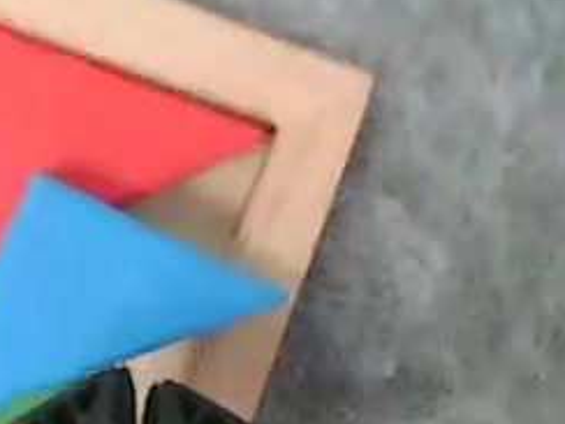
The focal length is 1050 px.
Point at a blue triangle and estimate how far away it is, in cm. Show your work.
Pixel: (86, 288)
Edge pixels: (36, 180), (102, 368)
Size in pixels = √((102 - 36)² + (368 - 180)²) = 199 px
Actual size ≈ 2.4 cm
Distance = focal length × actual size / size in pixels = 1050 × 2.4 / 199 = 12.7 cm
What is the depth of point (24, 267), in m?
0.128
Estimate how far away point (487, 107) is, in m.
0.147
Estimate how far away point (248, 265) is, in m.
0.140
